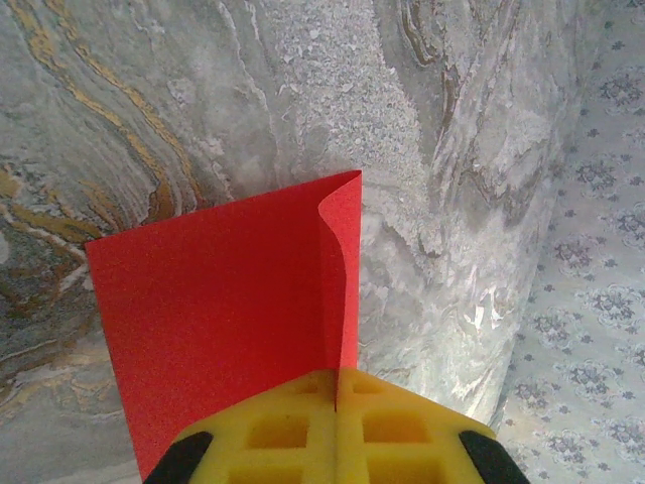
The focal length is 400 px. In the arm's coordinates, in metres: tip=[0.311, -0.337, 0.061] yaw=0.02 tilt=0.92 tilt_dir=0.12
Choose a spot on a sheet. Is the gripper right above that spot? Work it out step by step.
Sheet: at (222, 303)
Going straight down, the gripper lands at: (229, 334)
Gap right in the picture ≈ -0.001 m
Gap up in the picture ≈ 0.011 m
Picture right, in the arm's axes = (cos(yaw), sin(yaw)) = (cos(0.02), sin(0.02)) = (1.000, 0.020)
Picture up, in the arm's axes = (-sin(yaw), cos(yaw)) = (-0.020, 1.000)
Move = gap right × picture right + gap up × picture up = -0.001 × (1.000, 0.020) + 0.011 × (-0.020, 1.000) = (-0.001, 0.011) m
Target = tip + move = (0.311, -0.337) + (-0.001, 0.011) = (0.310, -0.326) m
Length of the move = √((-0.001)² + 0.011²) = 0.011 m
Lined up (within 0.02 m)? 0.011 < 0.02, so yes
